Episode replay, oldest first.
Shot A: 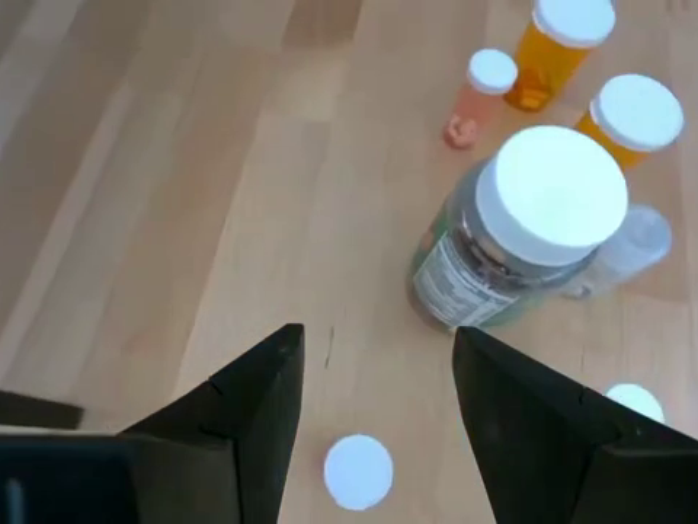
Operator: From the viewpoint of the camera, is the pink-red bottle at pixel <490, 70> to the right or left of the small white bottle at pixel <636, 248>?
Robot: left
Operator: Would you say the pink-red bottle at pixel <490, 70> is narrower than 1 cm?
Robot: no
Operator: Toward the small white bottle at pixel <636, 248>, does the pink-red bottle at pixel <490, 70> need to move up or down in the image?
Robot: down
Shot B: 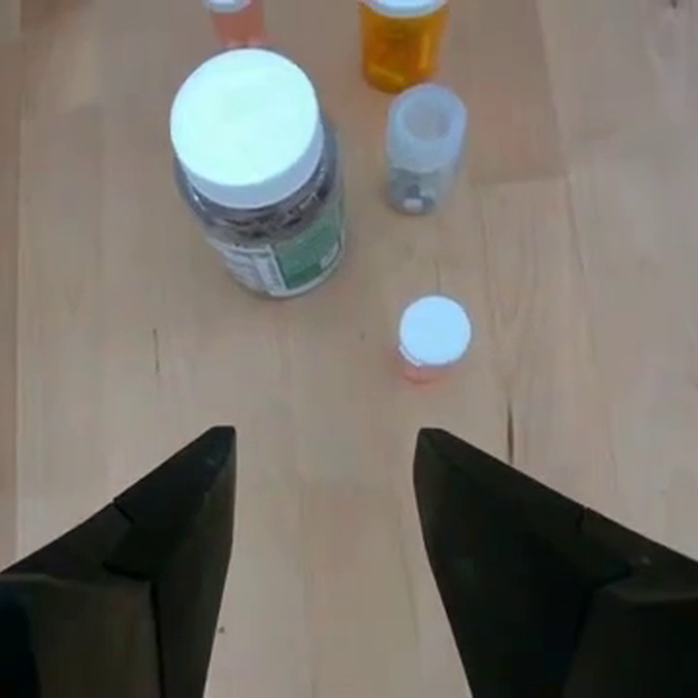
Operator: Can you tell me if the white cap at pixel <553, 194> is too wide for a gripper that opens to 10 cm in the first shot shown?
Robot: no
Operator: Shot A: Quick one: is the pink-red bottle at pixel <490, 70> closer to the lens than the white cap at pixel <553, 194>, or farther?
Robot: farther
